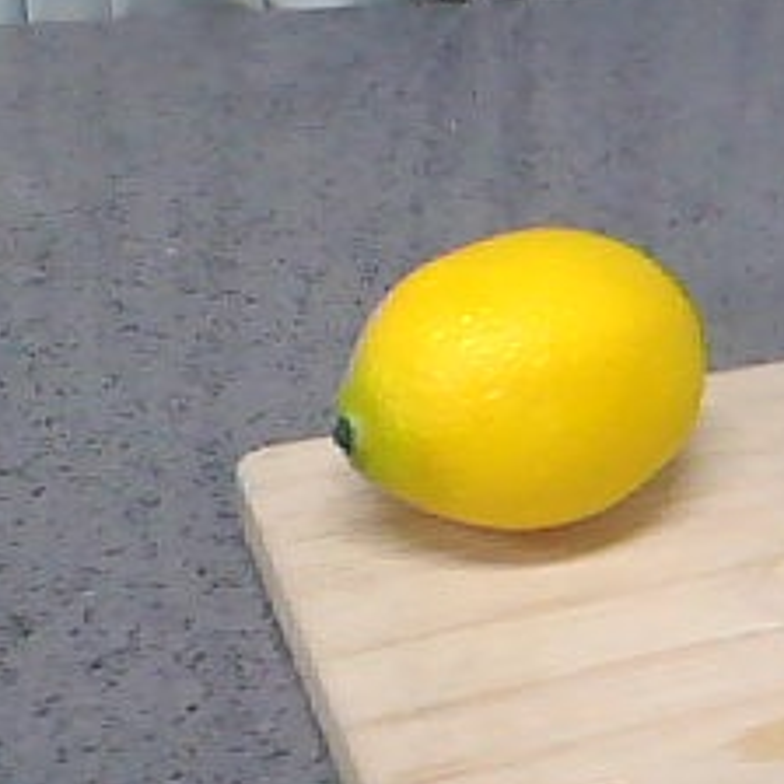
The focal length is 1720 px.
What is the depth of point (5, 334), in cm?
48.8
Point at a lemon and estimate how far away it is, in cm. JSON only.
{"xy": [523, 386], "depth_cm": 35.5}
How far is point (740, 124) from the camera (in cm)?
63.6
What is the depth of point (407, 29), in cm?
69.4
